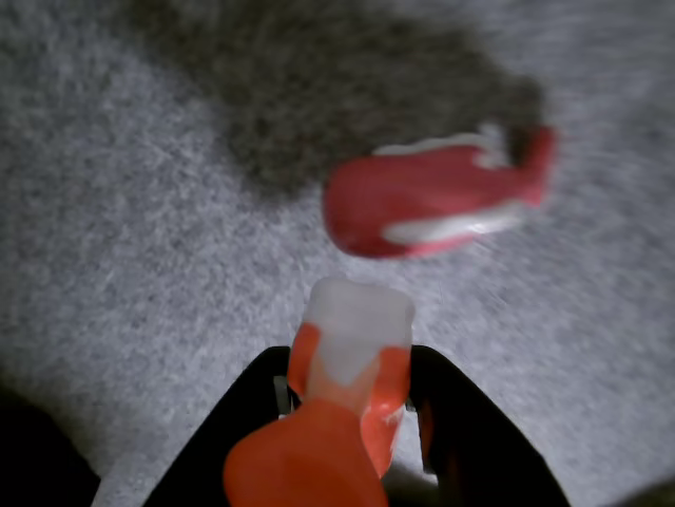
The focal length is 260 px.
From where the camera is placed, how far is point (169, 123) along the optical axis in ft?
0.39

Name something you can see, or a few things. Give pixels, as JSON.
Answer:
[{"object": "pinkish-red sushi toy", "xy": [426, 202]}, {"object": "shrimp sushi", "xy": [348, 400]}]
